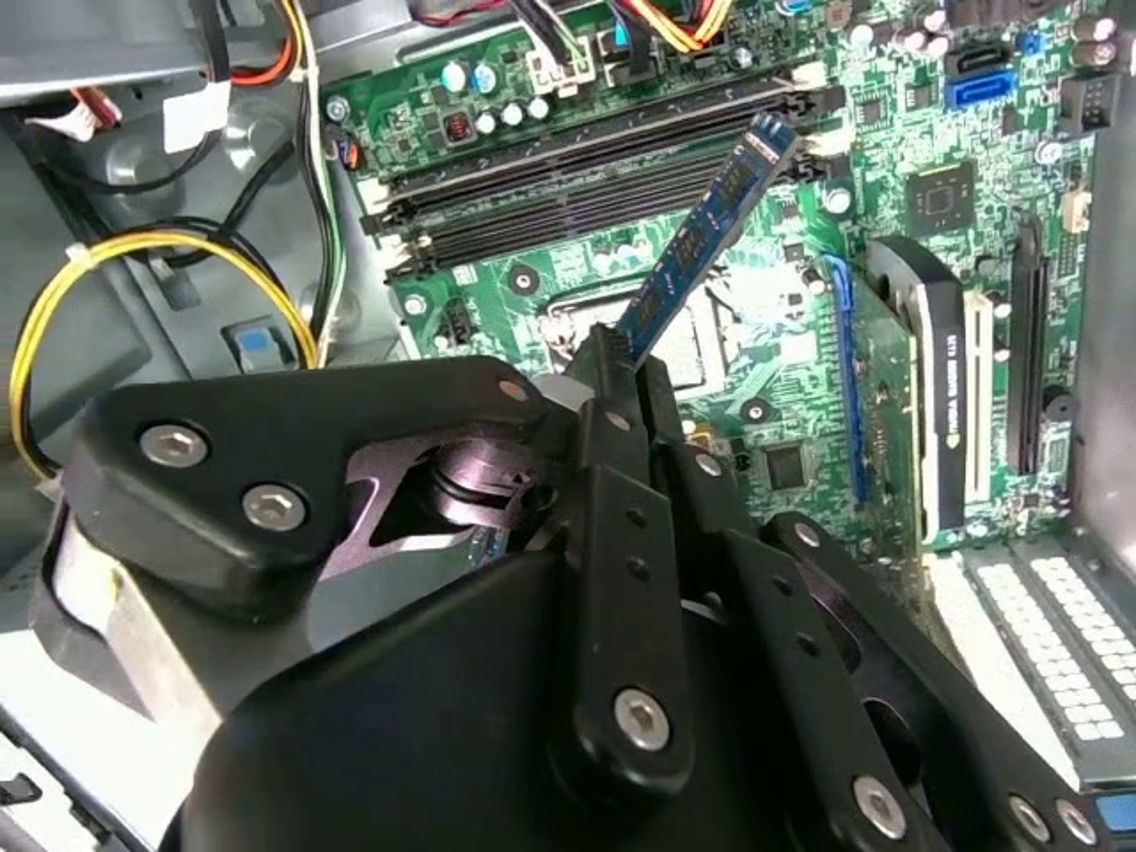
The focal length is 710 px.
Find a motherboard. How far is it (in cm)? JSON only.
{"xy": [893, 409], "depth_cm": 21.9}
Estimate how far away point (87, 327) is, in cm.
25.9
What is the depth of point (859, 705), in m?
0.081
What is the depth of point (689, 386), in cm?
27.5
